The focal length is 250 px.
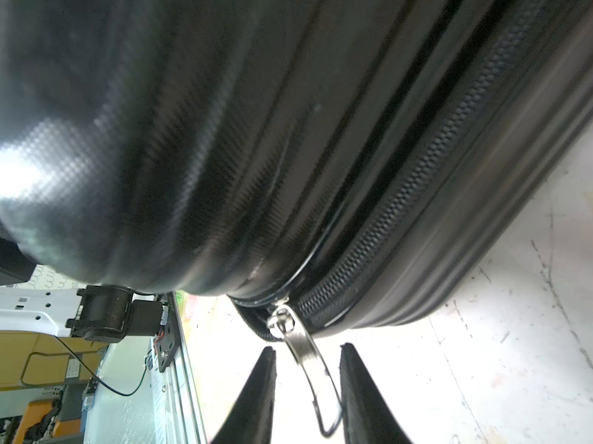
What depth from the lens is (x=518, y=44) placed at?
60mm

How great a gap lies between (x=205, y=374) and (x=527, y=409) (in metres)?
0.367

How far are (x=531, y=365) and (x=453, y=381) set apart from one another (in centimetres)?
4.1

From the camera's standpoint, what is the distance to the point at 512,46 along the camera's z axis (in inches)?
2.36

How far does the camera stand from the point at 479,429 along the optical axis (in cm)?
13.6

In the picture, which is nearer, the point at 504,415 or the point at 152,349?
the point at 504,415

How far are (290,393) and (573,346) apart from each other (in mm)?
210

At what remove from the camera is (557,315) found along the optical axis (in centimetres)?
12.4

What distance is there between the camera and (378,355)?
0.615 ft

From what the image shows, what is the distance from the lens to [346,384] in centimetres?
7.8

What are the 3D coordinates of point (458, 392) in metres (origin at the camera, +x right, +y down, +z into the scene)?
(0.097, 0.095, 0.146)

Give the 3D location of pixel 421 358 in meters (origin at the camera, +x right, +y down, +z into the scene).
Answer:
(0.084, 0.085, 0.166)

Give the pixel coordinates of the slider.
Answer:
[280,318]

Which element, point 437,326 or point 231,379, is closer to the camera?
point 437,326

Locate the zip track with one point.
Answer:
(433, 161)

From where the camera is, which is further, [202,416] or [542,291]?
[202,416]

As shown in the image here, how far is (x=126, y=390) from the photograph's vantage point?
59.6 centimetres

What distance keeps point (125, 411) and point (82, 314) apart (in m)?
0.287

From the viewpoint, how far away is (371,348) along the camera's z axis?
0.193 metres
